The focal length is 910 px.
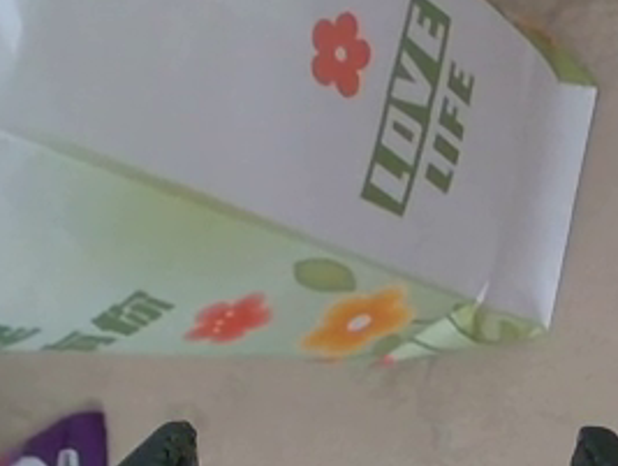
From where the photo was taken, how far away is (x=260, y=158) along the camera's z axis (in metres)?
0.260

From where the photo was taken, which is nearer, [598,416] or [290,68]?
[290,68]

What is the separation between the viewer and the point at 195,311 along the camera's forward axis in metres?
0.281

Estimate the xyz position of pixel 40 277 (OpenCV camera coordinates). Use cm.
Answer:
(-6.8, 1.1, 24.0)

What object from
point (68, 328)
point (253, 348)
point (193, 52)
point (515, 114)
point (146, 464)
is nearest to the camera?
point (146, 464)

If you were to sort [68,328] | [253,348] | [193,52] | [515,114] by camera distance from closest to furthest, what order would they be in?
[193,52] < [68,328] < [253,348] < [515,114]

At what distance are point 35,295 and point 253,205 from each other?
62mm

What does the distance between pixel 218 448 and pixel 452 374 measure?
137 mm

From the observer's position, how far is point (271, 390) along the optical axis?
18.14 inches

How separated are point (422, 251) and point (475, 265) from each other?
3.4 cm

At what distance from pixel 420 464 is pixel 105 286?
7.80 inches

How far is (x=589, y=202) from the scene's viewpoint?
38.2 centimetres

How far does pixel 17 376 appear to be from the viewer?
1.933 ft

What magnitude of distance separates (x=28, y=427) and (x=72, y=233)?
1.212 ft

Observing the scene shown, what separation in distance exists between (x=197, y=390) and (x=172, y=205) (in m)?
0.263

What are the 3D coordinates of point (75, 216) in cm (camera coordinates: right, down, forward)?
(-5.7, -0.4, 23.0)

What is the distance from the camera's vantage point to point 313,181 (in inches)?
10.87

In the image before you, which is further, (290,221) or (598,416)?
(598,416)

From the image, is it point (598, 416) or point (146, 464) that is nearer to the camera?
point (146, 464)

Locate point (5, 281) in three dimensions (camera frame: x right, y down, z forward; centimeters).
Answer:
(-7.6, 1.2, 23.6)

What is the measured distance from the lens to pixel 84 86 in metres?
0.220

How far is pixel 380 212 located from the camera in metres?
0.299

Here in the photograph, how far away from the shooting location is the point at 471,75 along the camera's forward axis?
32.7 cm
